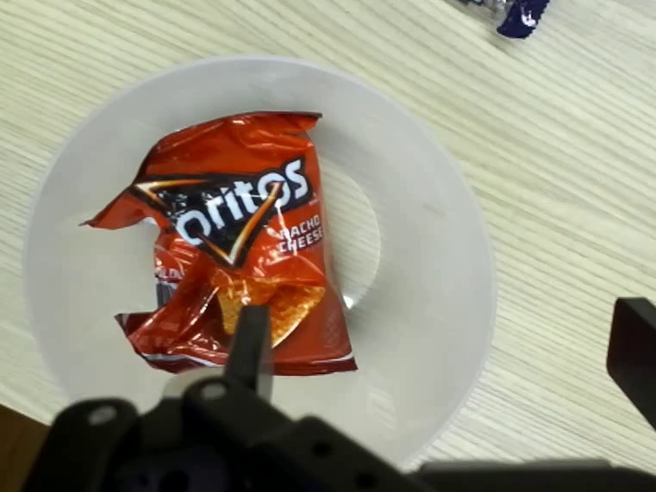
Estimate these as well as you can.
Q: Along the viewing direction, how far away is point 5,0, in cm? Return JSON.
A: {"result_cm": 32.3}
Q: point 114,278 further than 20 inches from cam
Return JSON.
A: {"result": false}
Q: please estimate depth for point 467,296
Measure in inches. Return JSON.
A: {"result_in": 11.3}
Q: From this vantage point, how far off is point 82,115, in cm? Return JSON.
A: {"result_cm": 33.7}
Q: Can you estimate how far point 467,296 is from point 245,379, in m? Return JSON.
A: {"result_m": 0.185}
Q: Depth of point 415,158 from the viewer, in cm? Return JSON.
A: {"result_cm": 26.7}
